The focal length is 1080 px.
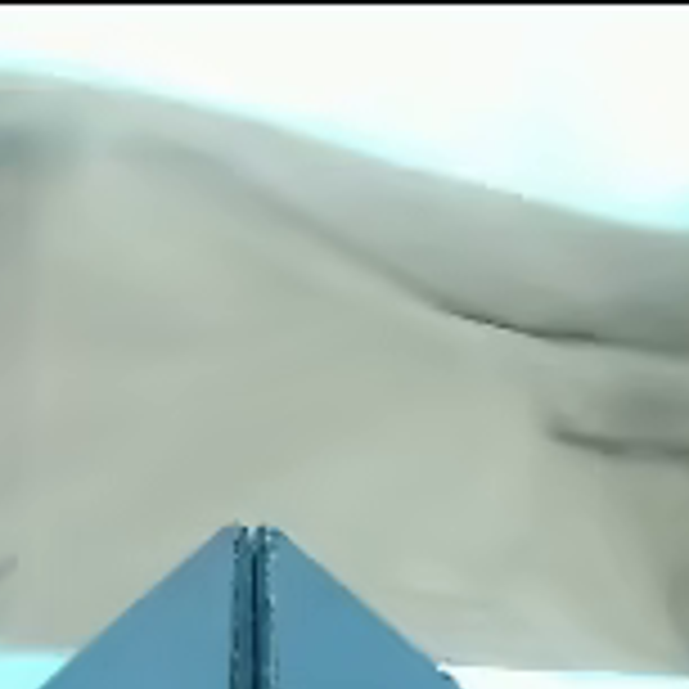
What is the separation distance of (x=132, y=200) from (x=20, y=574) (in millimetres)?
118

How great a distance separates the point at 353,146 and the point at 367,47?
0.100 feet

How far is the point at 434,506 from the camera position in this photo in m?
0.38

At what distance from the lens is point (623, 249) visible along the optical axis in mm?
406

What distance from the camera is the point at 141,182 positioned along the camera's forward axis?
31.8 centimetres

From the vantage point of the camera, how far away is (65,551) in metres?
0.33

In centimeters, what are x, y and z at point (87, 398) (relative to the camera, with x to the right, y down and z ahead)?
(-7.7, 1.6, 32.2)

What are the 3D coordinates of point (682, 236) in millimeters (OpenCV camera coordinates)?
(126, -40, 418)

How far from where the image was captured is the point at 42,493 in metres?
0.32

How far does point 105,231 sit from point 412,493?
0.14 metres

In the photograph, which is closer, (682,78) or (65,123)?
(65,123)

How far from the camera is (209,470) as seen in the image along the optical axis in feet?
1.13

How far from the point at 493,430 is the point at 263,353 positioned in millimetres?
95

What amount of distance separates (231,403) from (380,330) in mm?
57

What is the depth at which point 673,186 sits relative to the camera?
413mm

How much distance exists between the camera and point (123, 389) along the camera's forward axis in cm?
32.7

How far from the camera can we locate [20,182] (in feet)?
0.99

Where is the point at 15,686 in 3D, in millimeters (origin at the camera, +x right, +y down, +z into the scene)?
(-102, 106, 325)

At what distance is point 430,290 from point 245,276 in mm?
68
